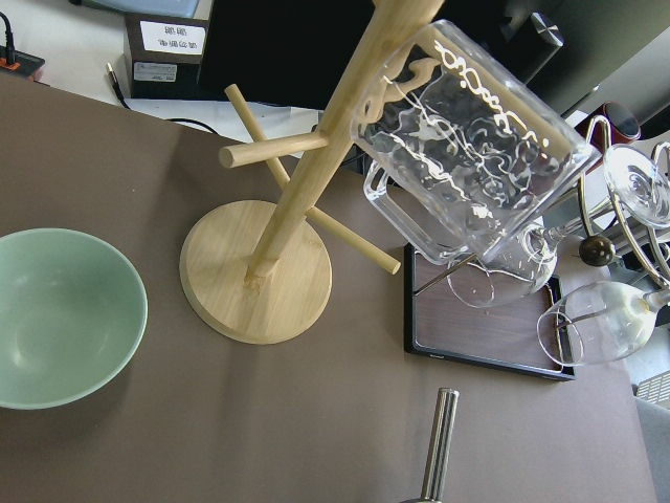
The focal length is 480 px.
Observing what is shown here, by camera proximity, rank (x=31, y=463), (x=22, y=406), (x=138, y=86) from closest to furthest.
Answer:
(x=22, y=406) < (x=31, y=463) < (x=138, y=86)

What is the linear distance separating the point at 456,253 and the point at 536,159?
0.225ft

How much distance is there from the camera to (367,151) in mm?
254

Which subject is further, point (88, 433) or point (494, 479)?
point (494, 479)

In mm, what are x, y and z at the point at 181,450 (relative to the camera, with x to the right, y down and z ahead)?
(-124, 161, 389)

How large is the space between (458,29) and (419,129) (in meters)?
0.05

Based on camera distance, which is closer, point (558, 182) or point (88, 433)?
point (558, 182)

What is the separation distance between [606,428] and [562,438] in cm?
7.0

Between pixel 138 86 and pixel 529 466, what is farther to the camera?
pixel 138 86

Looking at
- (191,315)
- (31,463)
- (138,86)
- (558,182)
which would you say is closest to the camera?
(558,182)

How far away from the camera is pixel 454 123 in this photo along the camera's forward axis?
0.23 metres

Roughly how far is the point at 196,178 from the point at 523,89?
36.5 cm

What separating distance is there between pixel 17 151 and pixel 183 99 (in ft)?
0.85

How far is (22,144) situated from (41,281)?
0.499 ft

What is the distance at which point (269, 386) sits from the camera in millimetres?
436

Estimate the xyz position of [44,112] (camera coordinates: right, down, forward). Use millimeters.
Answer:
(-284, -134, 470)

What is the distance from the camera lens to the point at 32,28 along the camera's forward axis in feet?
2.04

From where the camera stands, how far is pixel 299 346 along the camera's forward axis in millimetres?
463

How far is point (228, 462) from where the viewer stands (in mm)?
398

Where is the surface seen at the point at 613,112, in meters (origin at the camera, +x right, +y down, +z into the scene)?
(0.367, -0.181, 0.638)

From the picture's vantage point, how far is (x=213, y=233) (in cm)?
46.9

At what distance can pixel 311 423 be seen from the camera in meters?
0.44

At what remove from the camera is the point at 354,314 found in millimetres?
500
